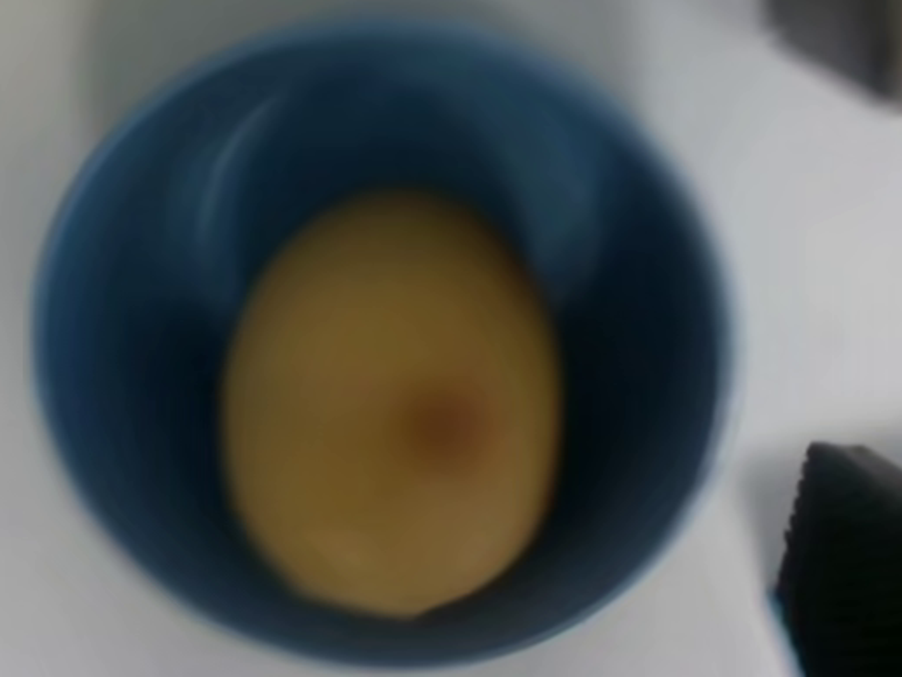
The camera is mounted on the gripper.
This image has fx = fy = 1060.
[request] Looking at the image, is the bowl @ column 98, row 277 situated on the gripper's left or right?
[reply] left
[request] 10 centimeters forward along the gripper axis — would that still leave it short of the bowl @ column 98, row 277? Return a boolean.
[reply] false
